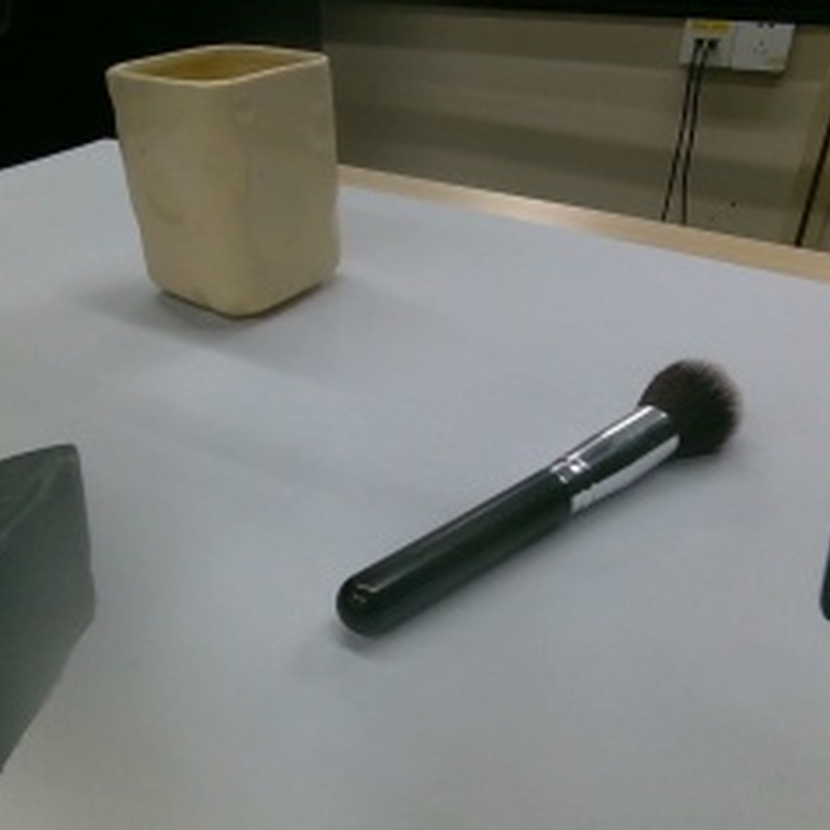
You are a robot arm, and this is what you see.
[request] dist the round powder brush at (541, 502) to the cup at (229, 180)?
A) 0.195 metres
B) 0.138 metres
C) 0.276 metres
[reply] A)
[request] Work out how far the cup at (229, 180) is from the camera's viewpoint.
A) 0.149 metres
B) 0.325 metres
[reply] B)
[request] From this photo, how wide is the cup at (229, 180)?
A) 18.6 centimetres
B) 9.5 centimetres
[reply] B)
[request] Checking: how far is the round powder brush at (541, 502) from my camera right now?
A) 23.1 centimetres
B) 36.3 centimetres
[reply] A)
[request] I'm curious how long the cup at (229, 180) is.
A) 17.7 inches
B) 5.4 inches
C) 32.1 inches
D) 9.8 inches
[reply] B)
